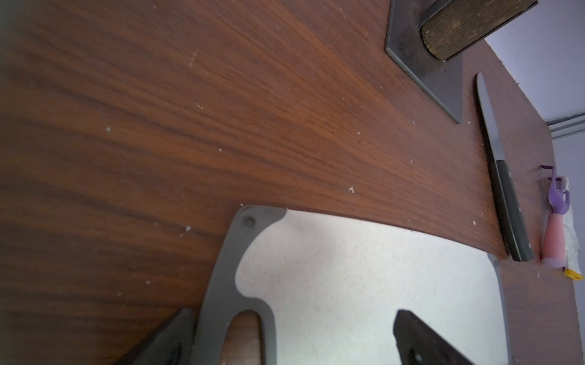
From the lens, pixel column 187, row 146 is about 106 mm away.
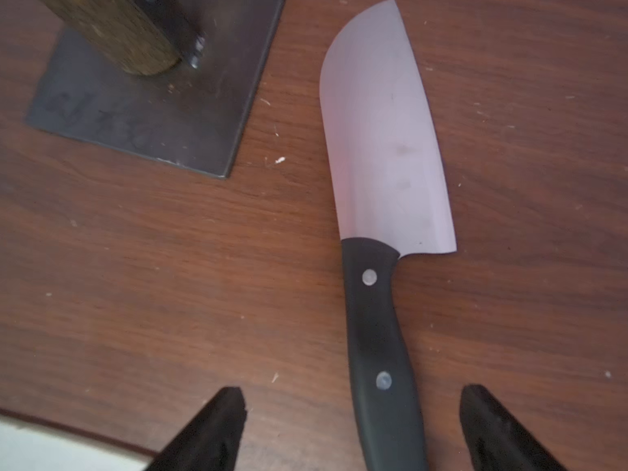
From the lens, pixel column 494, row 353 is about 140 mm away.
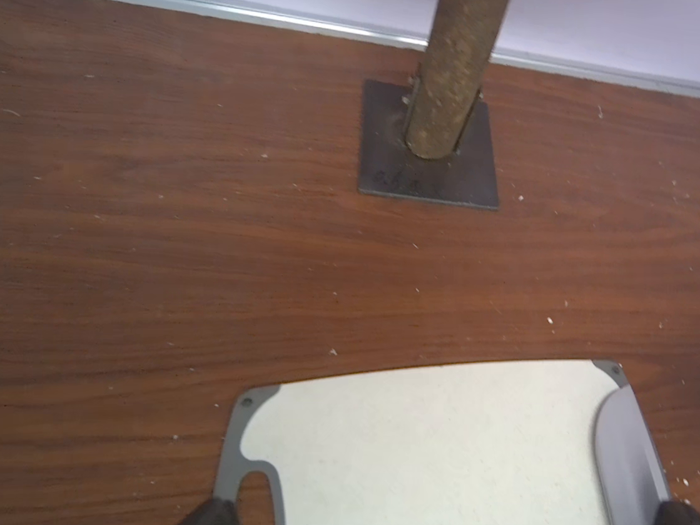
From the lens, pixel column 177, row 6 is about 498 mm away.
